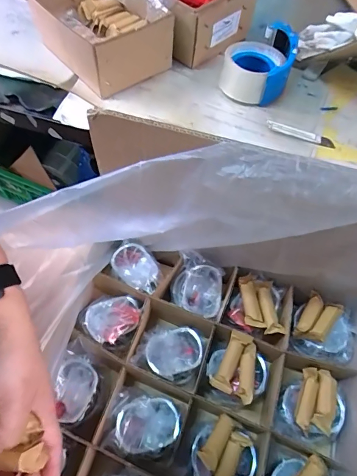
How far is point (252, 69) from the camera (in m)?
0.58
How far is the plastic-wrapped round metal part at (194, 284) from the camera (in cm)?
54.6
